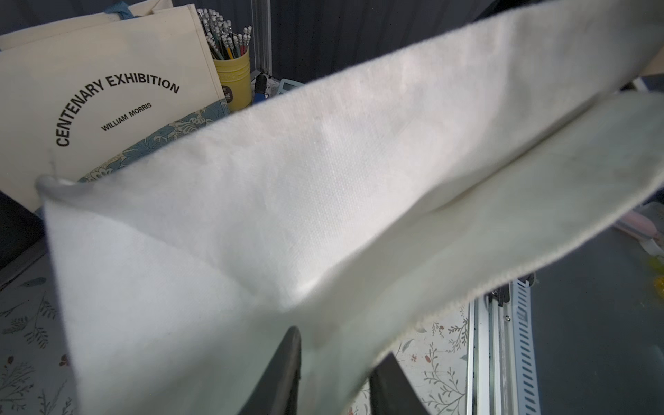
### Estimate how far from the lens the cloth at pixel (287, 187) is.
10.2 cm

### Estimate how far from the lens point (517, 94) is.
10.3 cm

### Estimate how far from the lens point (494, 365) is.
41.4 cm

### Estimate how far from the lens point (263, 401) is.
6.0 cm

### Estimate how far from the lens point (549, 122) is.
10.4 cm

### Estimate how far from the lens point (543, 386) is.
41.0 cm

